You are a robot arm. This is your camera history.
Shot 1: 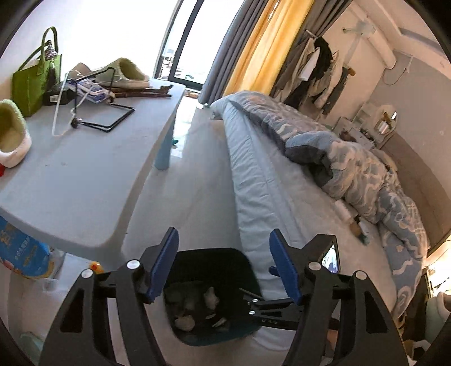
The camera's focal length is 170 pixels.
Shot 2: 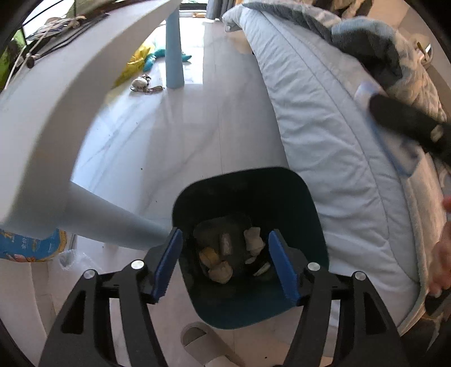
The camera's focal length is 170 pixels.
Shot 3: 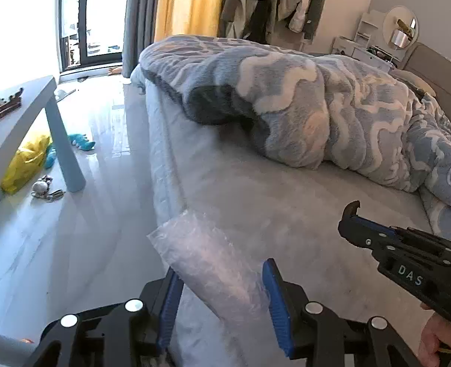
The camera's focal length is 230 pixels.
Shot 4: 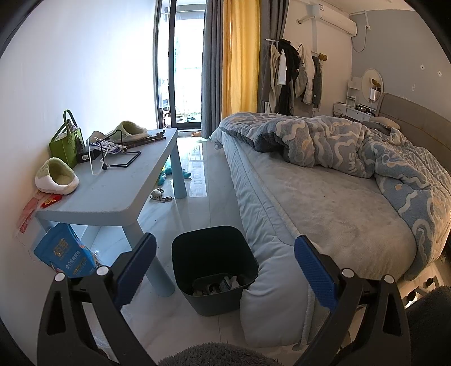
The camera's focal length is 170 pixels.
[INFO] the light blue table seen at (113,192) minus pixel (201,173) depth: -998 mm
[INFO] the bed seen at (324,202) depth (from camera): 374 mm
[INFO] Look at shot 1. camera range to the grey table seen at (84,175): 196 mm
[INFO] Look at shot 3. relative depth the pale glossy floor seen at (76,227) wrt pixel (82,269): 97 mm
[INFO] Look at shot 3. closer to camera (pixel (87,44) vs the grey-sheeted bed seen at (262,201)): the grey-sheeted bed seen at (262,201)
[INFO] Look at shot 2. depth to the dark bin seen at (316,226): 253 mm
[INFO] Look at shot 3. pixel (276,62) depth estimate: 245 mm
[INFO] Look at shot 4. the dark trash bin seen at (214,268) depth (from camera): 642 mm
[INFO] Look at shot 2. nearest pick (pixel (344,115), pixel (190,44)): pixel (344,115)
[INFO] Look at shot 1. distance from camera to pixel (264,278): 371 mm
